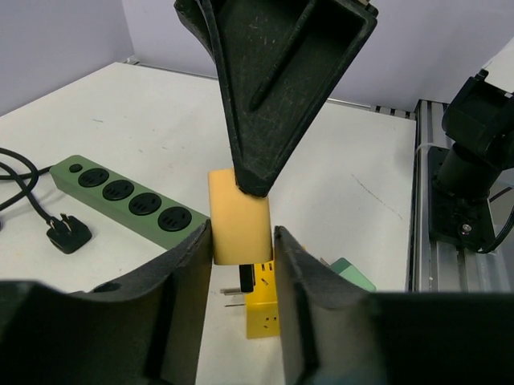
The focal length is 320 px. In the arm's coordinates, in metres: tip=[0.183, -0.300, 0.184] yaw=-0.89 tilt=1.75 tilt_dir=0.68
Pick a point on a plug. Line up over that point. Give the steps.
Plug: pixel (67, 233)
Going straight down, the gripper lands at: (243, 231)
Error right in the image: about -0.203 m
Error up in the image: about 0.128 m
Image right, in the arm's axes = (cos(yaw), sin(yaw)) = (cos(-0.89), sin(-0.89)) = (0.629, -0.777)
Image up, in the arm's axes = (-sin(yaw), cos(yaw)) = (0.777, 0.629)
Move = error right * image right + error up * image up = -0.203 * (0.629, -0.777) + 0.128 * (0.777, 0.629) = (-0.028, 0.238) m
Target = tip + move = (0.183, -0.300) + (-0.028, 0.238) = (0.155, -0.062) m
Distance to move = sqrt((-0.028)^2 + 0.238^2) = 0.240 m
Lined up before the move (within 0.02 m)? 0.240 >= 0.02, so no
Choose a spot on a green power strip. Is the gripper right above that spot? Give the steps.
Green power strip: pixel (156, 216)
Going straight down, the gripper lands at: (243, 231)
Error right in the image: about -0.106 m
Error up in the image: about 0.147 m
Image right, in the arm's axes = (cos(yaw), sin(yaw)) = (cos(-0.89), sin(-0.89)) = (0.629, -0.777)
Image up, in the arm's axes = (-sin(yaw), cos(yaw)) = (0.777, 0.629)
Move = error right * image right + error up * image up = -0.106 * (0.629, -0.777) + 0.147 * (0.777, 0.629) = (0.048, 0.175) m
Target = tip + move = (0.183, -0.300) + (0.048, 0.175) = (0.231, -0.125) m
Distance to move = sqrt(0.048^2 + 0.175^2) = 0.181 m
Lined up (within 0.02 m)? 0.181 >= 0.02, so no
